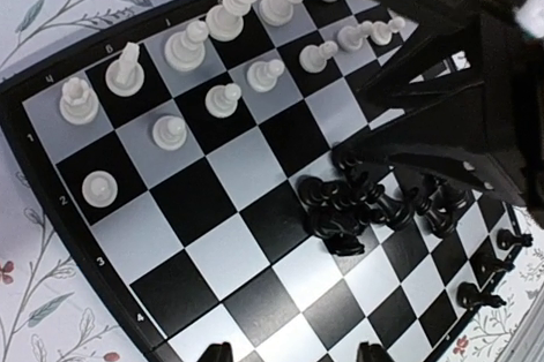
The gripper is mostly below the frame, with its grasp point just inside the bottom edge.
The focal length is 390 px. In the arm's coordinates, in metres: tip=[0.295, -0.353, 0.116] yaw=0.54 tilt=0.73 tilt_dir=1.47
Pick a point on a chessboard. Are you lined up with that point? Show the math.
Chessboard: pixel (199, 256)
Going straight down, the gripper lands at: (202, 292)
Error right in the image ≈ -0.001 m
Error up in the image ≈ 0.018 m
Image right, in the arm's axes = (cos(yaw), sin(yaw)) = (cos(0.54), sin(0.54)) = (0.858, 0.514)
Image up, in the arm's axes = (-sin(yaw), cos(yaw)) = (-0.514, 0.858)
Move = error right × image right + error up × image up = -0.001 × (0.858, 0.514) + 0.018 × (-0.514, 0.858) = (-0.010, 0.015) m
Target = tip + move = (0.295, -0.353) + (-0.010, 0.015) = (0.285, -0.338) m
Length of the move = √((-0.010)² + 0.015²) = 0.018 m
Lined up (within 0.02 m)? 0.018 < 0.02, so yes
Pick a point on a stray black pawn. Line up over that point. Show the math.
Stray black pawn: pixel (471, 296)
Going straight down, the gripper lands at: (202, 292)
Error right in the image ≈ 0.186 m
Error up in the image ≈ -0.025 m
Image right, in the arm's axes = (cos(yaw), sin(yaw)) = (cos(0.54), sin(0.54)) = (0.858, 0.514)
Image up, in the arm's axes = (-sin(yaw), cos(yaw)) = (-0.514, 0.858)
Move = error right × image right + error up × image up = 0.186 × (0.858, 0.514) + (-0.025) × (-0.514, 0.858) = (0.172, 0.074) m
Target = tip + move = (0.295, -0.353) + (0.172, 0.074) = (0.467, -0.279) m
Length of the move = √(0.172² + 0.074²) = 0.187 m
Lined up before moving (within 0.02 m)? 0.187 ≥ 0.02, so no
